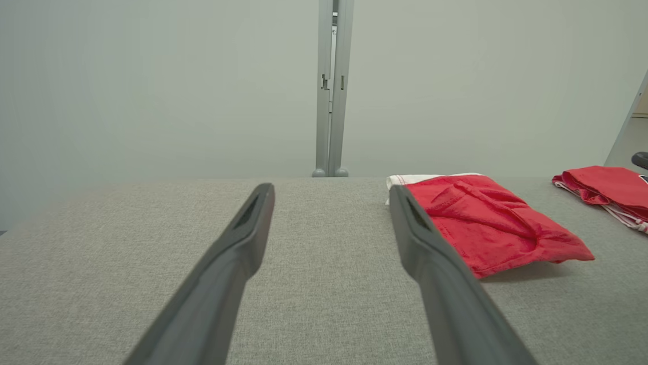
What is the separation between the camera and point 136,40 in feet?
2.023

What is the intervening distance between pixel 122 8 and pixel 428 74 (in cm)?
74.1

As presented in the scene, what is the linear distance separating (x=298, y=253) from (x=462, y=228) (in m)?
0.176

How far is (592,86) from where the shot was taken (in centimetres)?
79.5

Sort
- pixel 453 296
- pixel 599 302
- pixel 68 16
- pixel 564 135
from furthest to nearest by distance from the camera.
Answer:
pixel 564 135
pixel 68 16
pixel 599 302
pixel 453 296

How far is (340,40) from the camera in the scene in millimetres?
670

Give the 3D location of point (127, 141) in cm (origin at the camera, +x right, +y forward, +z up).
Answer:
(-51.8, 71.9, 11.0)

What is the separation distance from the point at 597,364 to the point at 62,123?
104.1 cm

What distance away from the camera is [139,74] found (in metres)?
0.649

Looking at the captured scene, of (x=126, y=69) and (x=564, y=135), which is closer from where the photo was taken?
(x=126, y=69)

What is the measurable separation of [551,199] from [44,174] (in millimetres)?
1175

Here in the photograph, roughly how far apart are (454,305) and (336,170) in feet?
2.529

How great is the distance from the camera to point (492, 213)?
0.984 feet

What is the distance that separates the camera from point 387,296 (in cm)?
25.9

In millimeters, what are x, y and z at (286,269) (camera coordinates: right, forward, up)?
(-38, 283, -88)

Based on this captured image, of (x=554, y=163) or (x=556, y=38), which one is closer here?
(x=556, y=38)

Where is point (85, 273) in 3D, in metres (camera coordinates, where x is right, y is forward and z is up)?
(-0.242, 0.274, -0.092)

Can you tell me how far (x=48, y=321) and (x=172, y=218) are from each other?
0.512 ft

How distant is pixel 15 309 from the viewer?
235 millimetres

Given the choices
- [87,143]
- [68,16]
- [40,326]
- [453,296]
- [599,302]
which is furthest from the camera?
[87,143]

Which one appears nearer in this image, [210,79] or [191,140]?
[210,79]

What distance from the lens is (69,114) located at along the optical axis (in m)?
0.669

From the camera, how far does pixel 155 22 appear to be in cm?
60.5
